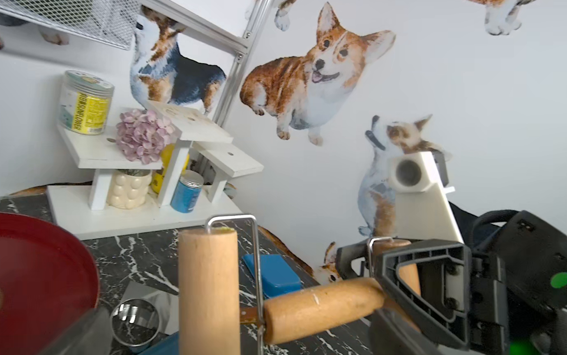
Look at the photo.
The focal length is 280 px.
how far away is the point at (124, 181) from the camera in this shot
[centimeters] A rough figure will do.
Looks like 53 centimeters.

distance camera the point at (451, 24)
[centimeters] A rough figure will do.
About 62 centimeters from the camera.

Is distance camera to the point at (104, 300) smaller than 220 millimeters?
No

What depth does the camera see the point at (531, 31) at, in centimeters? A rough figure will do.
I'd estimate 57 centimeters.

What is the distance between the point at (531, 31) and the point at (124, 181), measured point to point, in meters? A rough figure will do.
About 0.82 meters apart.

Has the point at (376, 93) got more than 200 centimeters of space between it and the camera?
No

